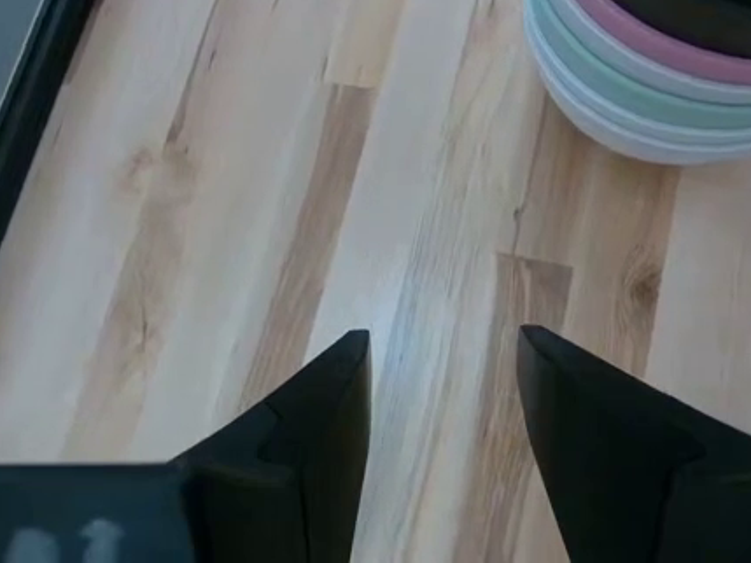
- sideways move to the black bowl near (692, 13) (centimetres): right by 7.9
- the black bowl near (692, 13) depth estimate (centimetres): 16.5
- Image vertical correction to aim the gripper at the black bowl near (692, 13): up
